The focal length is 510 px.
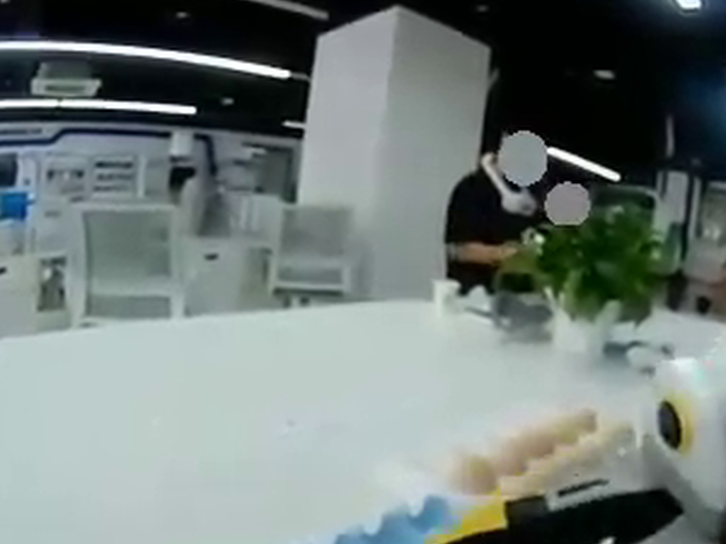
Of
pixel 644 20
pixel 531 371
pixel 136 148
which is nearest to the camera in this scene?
pixel 531 371

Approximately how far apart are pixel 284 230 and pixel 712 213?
494.2 cm

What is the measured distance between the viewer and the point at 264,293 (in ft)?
9.602

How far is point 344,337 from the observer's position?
1014mm

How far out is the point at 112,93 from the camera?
5.924 metres

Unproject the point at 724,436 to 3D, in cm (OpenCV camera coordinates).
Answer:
(14.0, 6.1, 15.6)

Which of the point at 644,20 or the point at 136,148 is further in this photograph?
the point at 136,148

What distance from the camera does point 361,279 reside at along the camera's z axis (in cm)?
366.1

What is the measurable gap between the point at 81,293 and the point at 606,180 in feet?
16.284

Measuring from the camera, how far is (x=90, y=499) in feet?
1.260

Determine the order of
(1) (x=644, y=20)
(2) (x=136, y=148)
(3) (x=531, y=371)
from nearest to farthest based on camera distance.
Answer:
(3) (x=531, y=371) → (1) (x=644, y=20) → (2) (x=136, y=148)

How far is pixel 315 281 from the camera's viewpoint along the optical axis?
305.5 centimetres

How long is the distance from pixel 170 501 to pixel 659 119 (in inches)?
217.26

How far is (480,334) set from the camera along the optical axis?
44.05 inches

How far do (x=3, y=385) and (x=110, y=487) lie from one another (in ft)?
1.179

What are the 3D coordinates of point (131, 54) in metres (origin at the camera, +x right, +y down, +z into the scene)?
(-2.356, -2.228, 4.471)

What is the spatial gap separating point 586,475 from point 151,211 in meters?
1.851

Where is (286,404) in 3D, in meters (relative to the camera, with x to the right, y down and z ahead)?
(-0.101, 0.168, 0.645)

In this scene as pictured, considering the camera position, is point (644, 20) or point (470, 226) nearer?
point (470, 226)

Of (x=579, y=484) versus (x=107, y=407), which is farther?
(x=107, y=407)

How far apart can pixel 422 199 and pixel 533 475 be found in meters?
3.556

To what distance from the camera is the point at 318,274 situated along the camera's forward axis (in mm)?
3065

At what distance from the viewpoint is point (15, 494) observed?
1.204 feet
